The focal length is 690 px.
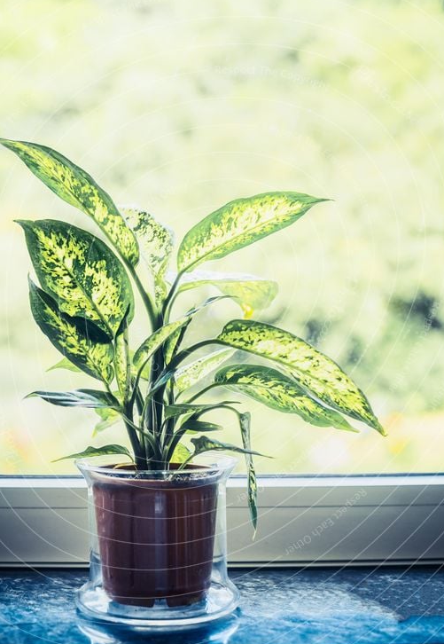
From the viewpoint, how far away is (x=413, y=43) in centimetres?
86

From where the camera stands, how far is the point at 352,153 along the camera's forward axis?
86 cm

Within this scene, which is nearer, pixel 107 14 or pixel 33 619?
pixel 33 619

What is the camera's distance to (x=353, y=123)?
863mm

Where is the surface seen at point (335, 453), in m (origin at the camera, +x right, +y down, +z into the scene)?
(0.14, 0.16, 0.86)

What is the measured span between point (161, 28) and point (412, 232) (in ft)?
1.35

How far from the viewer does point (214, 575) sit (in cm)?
70

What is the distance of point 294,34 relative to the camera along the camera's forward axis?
34.3 inches

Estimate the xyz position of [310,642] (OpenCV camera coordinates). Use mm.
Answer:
(80, 291, 631)

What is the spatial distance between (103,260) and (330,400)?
23 centimetres

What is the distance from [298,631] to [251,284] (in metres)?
0.34

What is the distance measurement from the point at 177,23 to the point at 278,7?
0.43ft

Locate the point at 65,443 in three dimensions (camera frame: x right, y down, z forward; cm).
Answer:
(-20, 15, 86)

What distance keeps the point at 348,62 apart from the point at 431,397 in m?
0.43

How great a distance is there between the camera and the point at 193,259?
65cm

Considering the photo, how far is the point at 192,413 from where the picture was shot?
0.69 m

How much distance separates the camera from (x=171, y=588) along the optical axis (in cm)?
63

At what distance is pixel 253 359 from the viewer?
877 mm

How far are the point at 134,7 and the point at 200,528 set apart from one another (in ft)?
2.11

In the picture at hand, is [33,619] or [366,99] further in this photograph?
[366,99]

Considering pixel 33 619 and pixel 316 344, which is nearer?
pixel 33 619
